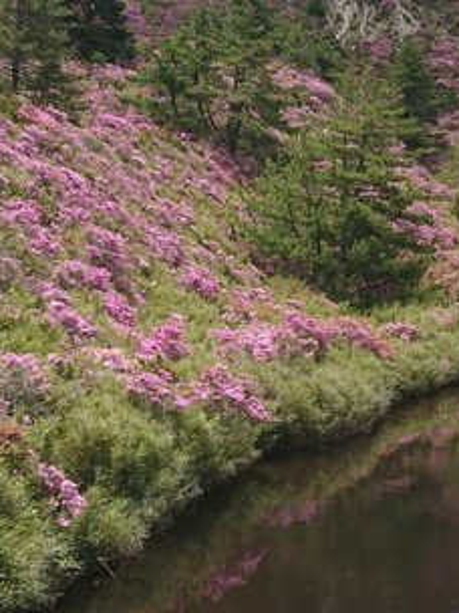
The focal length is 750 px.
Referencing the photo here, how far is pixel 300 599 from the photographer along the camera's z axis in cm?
1328

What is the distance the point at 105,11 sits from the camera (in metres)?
45.6

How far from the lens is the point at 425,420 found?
83.0 ft

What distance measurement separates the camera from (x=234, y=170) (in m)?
39.4

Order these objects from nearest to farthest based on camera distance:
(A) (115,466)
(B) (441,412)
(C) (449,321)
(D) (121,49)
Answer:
(A) (115,466), (B) (441,412), (C) (449,321), (D) (121,49)

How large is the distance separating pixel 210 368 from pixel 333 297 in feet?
47.9

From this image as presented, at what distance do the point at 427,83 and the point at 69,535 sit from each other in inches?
2067

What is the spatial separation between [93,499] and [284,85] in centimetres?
3968

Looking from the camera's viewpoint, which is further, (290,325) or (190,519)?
(290,325)

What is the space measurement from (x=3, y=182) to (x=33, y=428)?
1136 cm

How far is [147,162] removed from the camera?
34009 millimetres

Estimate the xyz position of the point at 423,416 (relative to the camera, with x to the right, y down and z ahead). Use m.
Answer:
(6.80, 3.83, 25.71)

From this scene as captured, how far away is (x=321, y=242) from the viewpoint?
3306 centimetres

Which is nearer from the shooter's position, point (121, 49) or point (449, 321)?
point (449, 321)

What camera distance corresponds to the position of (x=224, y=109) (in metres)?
43.1

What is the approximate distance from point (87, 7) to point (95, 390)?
3604 centimetres

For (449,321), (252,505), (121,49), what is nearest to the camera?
(252,505)

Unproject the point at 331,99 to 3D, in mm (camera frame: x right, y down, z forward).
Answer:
(7070, -14287, 51127)

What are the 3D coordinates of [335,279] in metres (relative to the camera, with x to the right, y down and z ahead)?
(4.72, -1.21, 32.91)

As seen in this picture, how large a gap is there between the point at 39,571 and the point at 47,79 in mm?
25035

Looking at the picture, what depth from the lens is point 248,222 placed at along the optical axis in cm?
3450

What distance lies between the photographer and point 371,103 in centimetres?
3473

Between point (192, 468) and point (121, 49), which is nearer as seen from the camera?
point (192, 468)
